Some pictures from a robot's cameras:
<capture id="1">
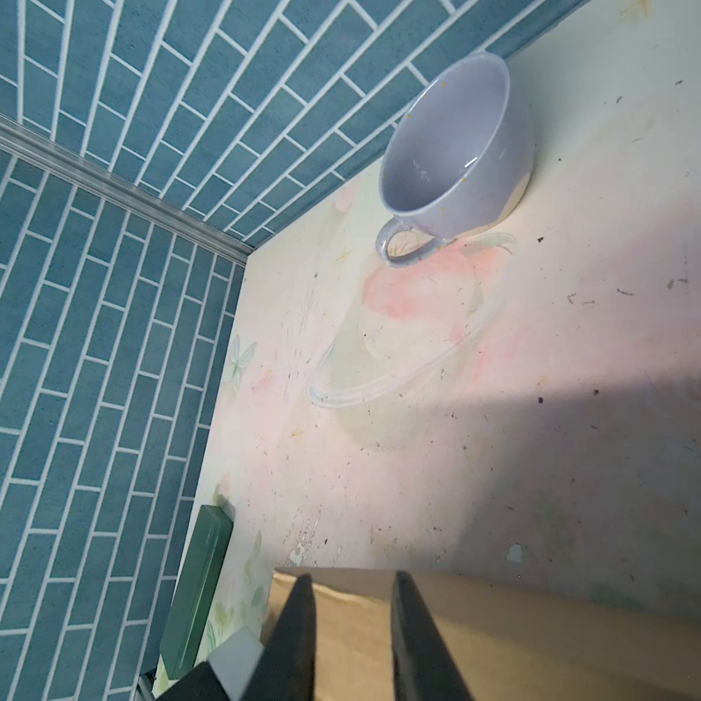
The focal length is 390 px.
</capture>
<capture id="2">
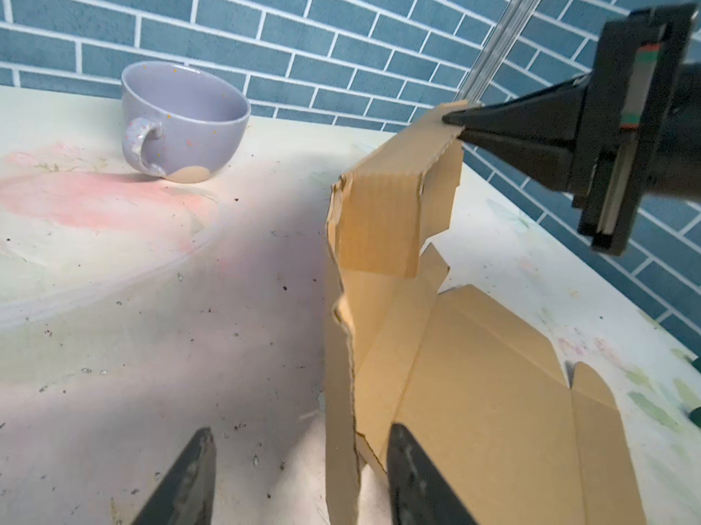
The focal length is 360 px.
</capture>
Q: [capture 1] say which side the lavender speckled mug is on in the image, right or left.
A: right
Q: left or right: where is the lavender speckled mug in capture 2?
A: left
